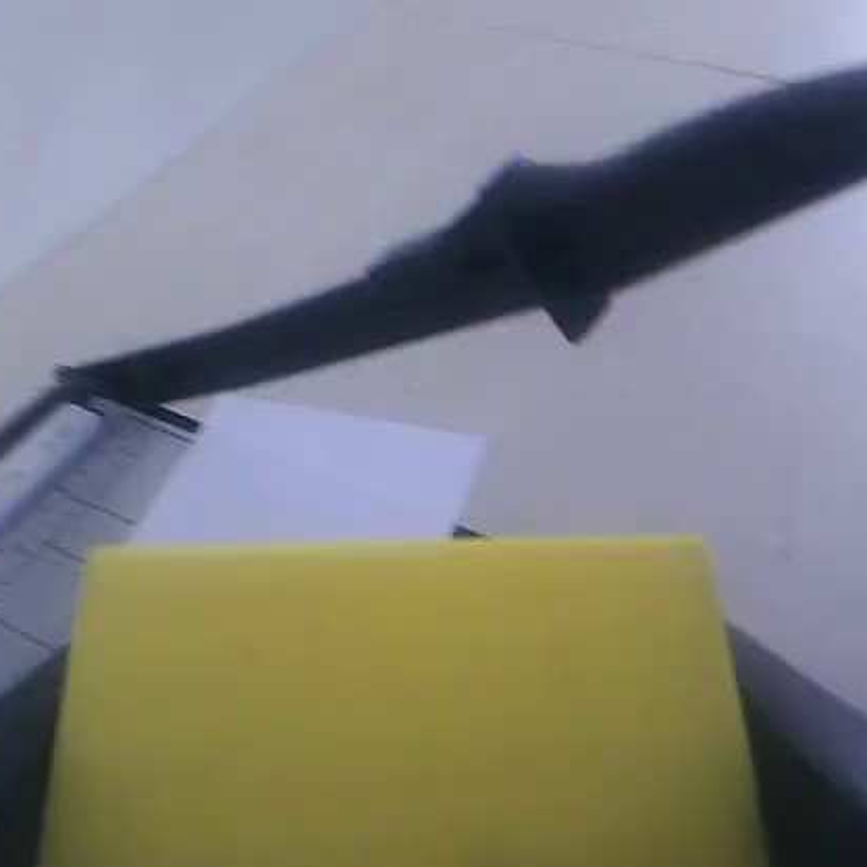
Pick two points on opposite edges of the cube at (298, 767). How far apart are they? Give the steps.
True size ≈ 6.3 cm
Opposite edges: (53, 767), (751, 767)
Size in pixels = 751 - 53 = 698 px
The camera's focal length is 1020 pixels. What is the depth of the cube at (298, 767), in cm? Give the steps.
Distance from the camera = focal length * true size / size in pixels = 1020 * 6.3 / 698 = 9.2 cm
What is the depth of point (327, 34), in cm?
64.4
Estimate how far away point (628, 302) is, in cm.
44.8
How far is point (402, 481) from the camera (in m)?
0.379
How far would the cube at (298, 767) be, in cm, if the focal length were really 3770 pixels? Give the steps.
Distance from the camera = focal length * true size / size in pixels = 3770 * 6.3 / 698 = 34.0 cm
